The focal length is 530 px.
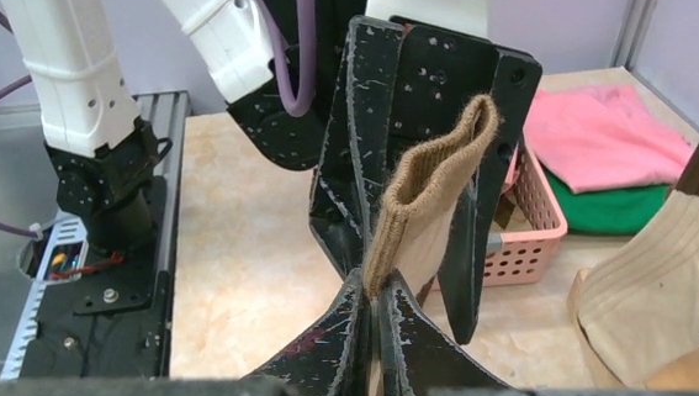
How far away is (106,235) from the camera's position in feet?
1.791

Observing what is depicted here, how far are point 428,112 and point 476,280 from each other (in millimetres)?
81

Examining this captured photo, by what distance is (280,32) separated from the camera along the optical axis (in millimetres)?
321

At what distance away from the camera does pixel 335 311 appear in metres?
0.110

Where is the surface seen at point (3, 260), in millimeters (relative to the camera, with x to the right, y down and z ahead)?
(-357, 65, 575)

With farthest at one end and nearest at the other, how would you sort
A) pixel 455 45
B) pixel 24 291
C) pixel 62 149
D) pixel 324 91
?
pixel 24 291
pixel 62 149
pixel 324 91
pixel 455 45

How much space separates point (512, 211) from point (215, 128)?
428 millimetres

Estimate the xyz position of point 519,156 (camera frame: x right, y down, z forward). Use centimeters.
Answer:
(18.3, -4.5, 56.2)

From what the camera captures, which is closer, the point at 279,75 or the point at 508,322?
the point at 279,75

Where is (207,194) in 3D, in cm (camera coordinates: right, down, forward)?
(-16.7, -0.4, 65.0)

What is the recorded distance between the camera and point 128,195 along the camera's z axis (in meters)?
0.529

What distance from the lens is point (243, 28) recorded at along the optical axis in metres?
0.331

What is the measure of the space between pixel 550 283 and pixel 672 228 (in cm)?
23.6

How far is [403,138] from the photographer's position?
0.811 ft

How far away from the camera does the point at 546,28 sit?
33.19 inches

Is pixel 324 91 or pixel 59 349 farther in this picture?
pixel 59 349

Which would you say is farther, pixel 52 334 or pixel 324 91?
pixel 52 334

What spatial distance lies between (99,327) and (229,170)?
0.248 m

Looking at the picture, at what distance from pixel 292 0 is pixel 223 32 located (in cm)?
5.7

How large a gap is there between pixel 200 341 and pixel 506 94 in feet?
1.252

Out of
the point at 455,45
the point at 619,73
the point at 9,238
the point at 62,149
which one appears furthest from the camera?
the point at 619,73

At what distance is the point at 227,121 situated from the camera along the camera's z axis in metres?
0.767

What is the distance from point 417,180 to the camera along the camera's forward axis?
5.05 inches
